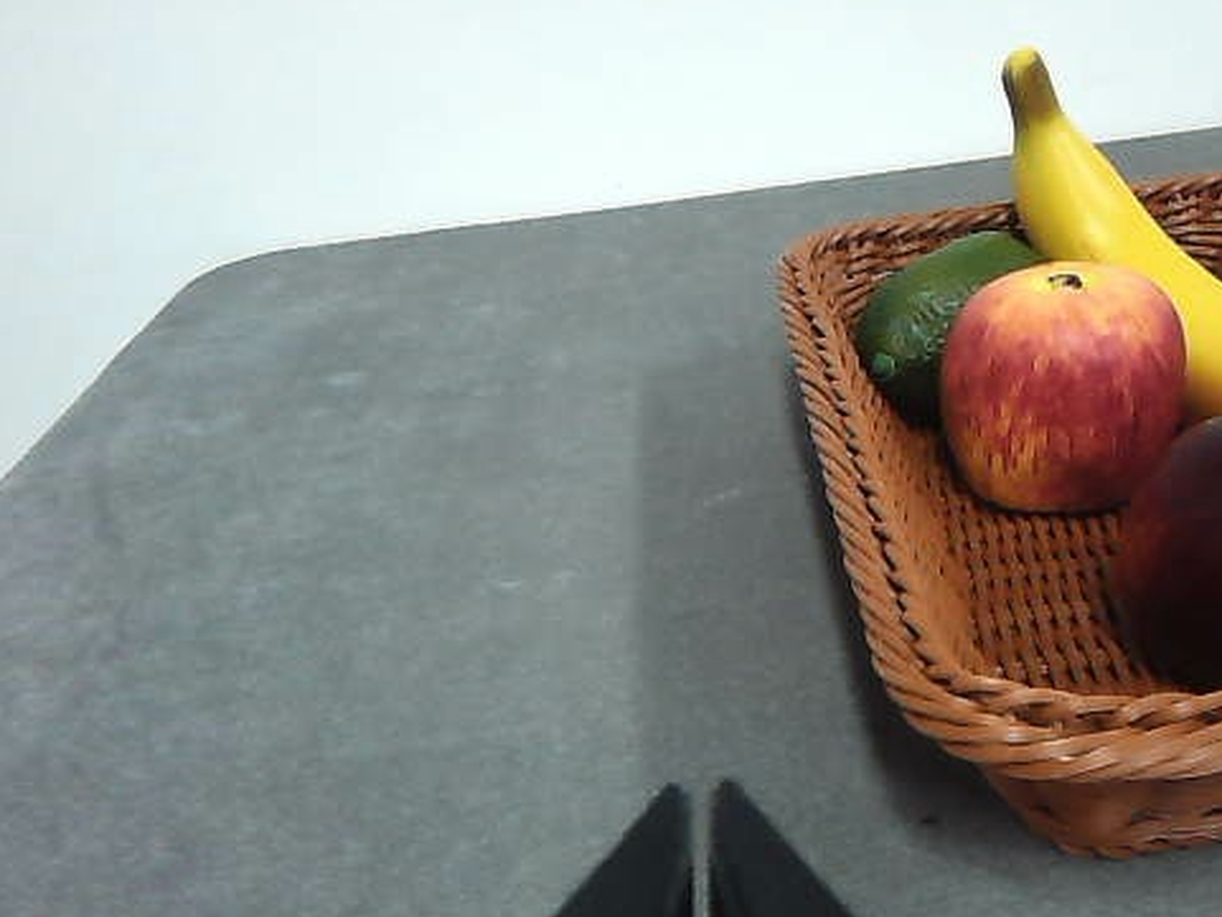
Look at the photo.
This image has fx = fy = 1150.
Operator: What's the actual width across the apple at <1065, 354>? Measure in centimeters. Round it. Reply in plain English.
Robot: Side to side, the width of the apple at <1065, 354> is about 7 centimeters.
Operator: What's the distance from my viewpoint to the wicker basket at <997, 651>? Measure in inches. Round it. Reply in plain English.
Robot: The wicker basket at <997, 651> has a depth from the camera of 12 inches.
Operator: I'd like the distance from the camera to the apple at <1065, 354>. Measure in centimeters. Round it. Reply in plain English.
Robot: The range from the camera to the apple at <1065, 354> is 31 centimeters.
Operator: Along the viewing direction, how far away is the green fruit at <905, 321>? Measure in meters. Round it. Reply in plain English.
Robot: The z-distance from the camera to the green fruit at <905, 321> is 0.38 meters.
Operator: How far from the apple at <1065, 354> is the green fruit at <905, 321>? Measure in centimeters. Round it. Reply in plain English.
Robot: The segment joining the green fruit at <905, 321> and the apple at <1065, 354> has a length of 8 centimeters.
